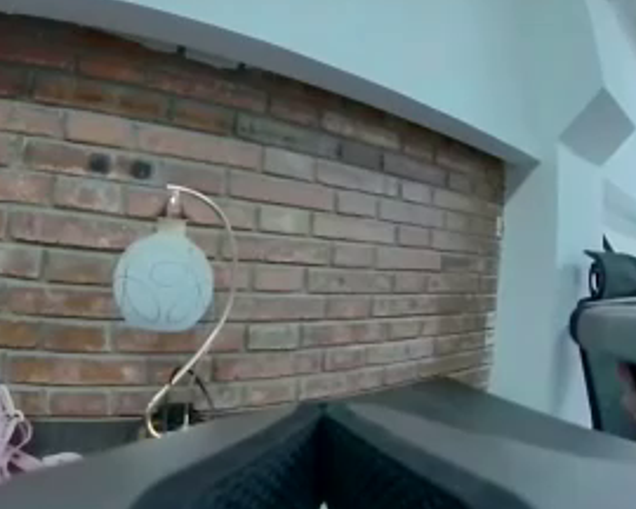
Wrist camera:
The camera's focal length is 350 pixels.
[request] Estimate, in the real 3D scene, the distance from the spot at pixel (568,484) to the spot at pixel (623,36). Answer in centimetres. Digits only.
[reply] 177.3
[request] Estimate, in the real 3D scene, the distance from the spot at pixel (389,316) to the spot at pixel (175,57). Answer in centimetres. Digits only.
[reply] 74.1
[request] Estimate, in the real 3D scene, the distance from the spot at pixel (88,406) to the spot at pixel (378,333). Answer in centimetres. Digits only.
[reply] 63.0
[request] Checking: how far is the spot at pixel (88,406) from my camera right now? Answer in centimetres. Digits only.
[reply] 53.9
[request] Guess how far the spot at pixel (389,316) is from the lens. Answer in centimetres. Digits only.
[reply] 86.5
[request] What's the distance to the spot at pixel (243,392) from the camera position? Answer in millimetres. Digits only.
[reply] 684
